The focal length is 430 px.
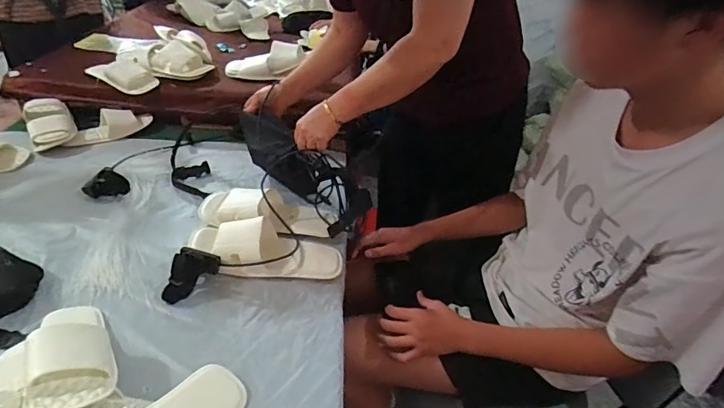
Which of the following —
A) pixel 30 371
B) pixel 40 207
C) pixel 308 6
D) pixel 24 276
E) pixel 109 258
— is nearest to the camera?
pixel 30 371

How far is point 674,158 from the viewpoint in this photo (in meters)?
0.55

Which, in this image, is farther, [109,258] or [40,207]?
[40,207]

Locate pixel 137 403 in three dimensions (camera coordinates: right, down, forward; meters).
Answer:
(-0.290, 0.258, 0.536)

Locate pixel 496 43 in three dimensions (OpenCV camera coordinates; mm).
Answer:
(281, -338, 920)

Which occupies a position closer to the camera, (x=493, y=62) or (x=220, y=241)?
(x=220, y=241)

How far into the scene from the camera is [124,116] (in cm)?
106.1

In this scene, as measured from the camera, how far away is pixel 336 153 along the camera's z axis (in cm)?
110.7

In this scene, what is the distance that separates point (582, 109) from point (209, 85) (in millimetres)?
925

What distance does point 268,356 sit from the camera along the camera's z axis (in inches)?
24.65

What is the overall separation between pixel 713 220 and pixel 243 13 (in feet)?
5.24

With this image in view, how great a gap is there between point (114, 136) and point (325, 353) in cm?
80.6

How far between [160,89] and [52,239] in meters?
0.51

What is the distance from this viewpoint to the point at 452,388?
0.77 meters

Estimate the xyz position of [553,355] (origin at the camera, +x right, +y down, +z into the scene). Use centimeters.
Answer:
(29.9, 23.7, 68.0)

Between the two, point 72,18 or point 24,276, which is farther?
point 72,18

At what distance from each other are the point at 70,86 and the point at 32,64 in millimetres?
157

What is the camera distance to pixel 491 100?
984 mm

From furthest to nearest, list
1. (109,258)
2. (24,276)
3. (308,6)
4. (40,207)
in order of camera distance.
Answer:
(308,6)
(40,207)
(109,258)
(24,276)

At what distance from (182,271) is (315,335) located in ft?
0.80

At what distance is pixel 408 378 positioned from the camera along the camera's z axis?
0.78m

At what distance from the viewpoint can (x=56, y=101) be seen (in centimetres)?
105.8

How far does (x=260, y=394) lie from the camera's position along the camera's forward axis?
0.58m
